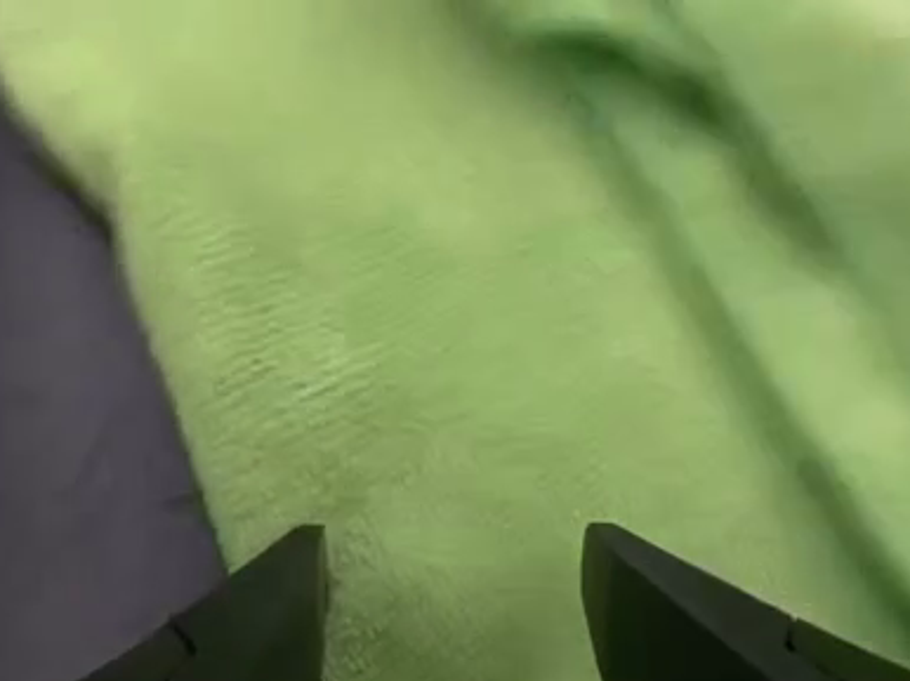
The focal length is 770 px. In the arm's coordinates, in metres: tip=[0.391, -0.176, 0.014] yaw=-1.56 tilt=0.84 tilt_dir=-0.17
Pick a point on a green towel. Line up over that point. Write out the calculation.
Green towel: pixel (647, 267)
Going straight down, the gripper lands at: (443, 581)
Gap right in the image ≈ 0.039 m
Gap up in the image ≈ 0.060 m
Image right, in the arm's axes = (cos(yaw), sin(yaw)) = (cos(-1.56), sin(-1.56)) = (0.011, -1.000)
Image up, in the arm's axes = (-sin(yaw), cos(yaw)) = (1.000, 0.011)
Move = gap right × image right + gap up × image up = 0.039 × (0.011, -1.000) + 0.060 × (1.000, 0.011) = (0.060, -0.038) m
New position = tip + move = (0.391, -0.176) + (0.060, -0.038) = (0.451, -0.214) m
Length of the move = √(0.060² + (-0.038)²) = 0.071 m
Already lined up (within 0.02 m)? 0.071 ≥ 0.02, so no
